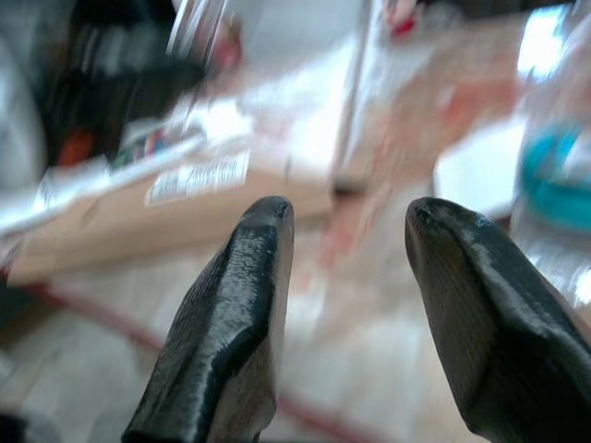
Using depth, how far is point (159, 248) from point (443, 343), in cm? Format: JSON

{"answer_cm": 23.3}

In this photo, does point (515, 264) lie less than 4 cm from the point the shot was taken from? Format: JSON

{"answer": false}

whats closer to the camera point (443, 343) or point (432, 74)
Format: JSON

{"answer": "point (443, 343)"}

What's the camera depth reading for point (212, 264), in cm? Format: JSON

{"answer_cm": 6.5}

